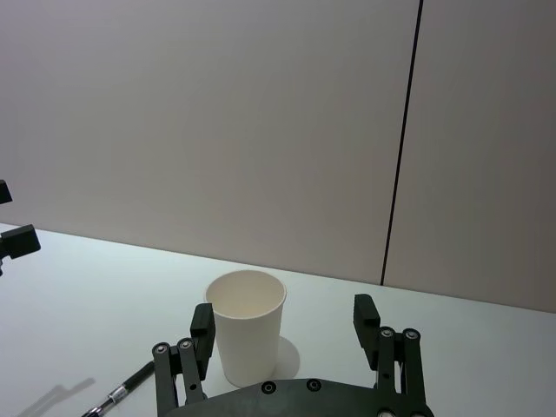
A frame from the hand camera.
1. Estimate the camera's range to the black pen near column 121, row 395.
~0.387m
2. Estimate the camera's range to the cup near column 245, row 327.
~0.340m
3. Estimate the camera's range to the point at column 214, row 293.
~0.386m
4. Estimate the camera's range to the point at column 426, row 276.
~0.539m
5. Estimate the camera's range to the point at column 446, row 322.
~0.493m
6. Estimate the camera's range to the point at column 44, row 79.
~0.594m
